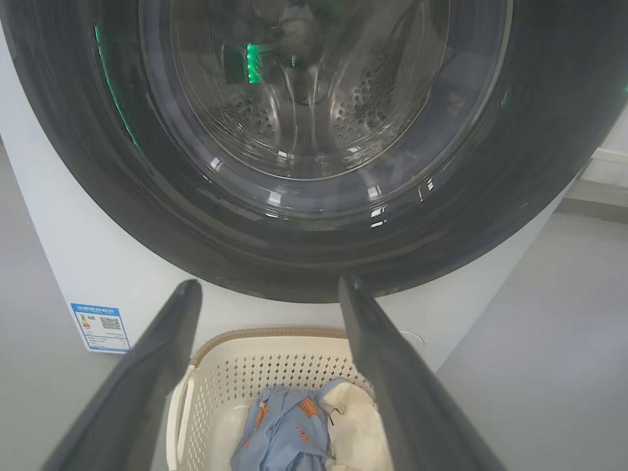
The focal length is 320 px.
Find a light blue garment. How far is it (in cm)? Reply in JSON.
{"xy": [281, 445], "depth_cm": 35.8}
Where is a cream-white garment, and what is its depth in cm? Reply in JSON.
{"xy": [360, 453], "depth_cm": 35.3}
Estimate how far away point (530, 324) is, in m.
0.68
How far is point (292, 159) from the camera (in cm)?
34.2
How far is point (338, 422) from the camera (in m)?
0.39
